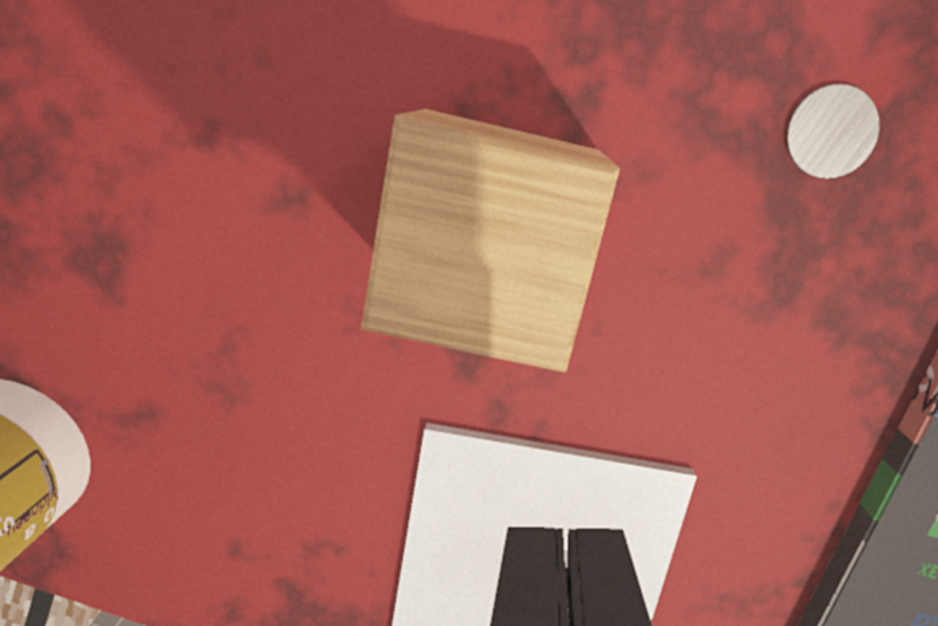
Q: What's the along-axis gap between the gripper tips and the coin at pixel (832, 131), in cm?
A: Around 9.4 cm forward.
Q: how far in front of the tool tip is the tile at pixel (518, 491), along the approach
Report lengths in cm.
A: About 9.2 cm, forward only.
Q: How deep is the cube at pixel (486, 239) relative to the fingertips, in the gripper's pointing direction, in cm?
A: Around 4.9 cm forward.
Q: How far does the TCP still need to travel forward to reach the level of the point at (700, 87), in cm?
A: 9.6 cm from the fingertips.
